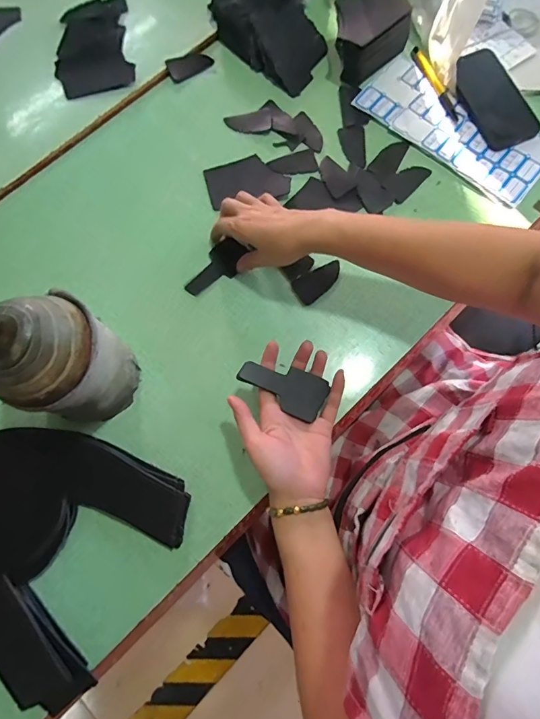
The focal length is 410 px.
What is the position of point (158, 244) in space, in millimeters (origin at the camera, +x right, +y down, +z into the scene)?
(-144, -149, 535)

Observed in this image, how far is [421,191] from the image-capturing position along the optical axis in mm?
530

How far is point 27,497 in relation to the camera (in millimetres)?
430

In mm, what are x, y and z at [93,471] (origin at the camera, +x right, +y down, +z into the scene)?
(-188, 121, 438)

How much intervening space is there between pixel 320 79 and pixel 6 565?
0.720 m

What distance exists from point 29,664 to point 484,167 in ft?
2.502

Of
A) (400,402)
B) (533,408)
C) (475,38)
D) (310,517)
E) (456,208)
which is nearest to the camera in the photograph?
(533,408)

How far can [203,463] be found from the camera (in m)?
0.451

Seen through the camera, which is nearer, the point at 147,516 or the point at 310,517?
the point at 310,517

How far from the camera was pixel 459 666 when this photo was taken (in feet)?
0.573

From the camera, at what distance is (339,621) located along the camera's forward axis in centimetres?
33.5

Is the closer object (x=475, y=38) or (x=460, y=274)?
(x=460, y=274)

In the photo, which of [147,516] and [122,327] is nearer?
[147,516]

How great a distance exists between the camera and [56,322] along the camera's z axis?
342 millimetres

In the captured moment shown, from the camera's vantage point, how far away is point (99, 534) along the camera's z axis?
432 millimetres

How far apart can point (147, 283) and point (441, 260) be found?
0.344 metres

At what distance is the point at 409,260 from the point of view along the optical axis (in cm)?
38.9

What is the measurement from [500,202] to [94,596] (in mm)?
662

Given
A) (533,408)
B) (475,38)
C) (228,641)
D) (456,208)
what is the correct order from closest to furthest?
1. (533,408)
2. (456,208)
3. (475,38)
4. (228,641)

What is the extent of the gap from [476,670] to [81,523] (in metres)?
0.393

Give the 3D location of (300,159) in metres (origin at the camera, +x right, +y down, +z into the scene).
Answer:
(0.042, -0.271, 0.555)

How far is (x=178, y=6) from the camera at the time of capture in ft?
2.043

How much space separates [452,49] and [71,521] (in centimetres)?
74.2
